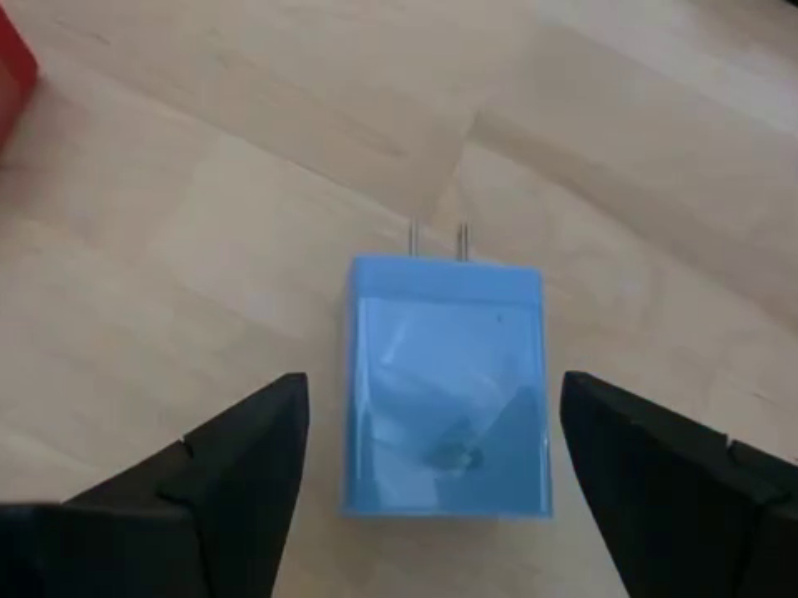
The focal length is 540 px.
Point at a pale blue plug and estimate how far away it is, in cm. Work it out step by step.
Location: (446, 386)
Endpoints: (447, 515), (452, 259)
Apparent size = sqrt((452 - 447)^2 + (515 - 259)^2) = 256 px
Actual size ≈ 5.5 cm
Distance from the camera = focal length * actual size / apparent size = 540 * 5.5 / 256 = 11.6 cm
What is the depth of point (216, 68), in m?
0.160
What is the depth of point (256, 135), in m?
0.155
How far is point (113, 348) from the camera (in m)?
0.132
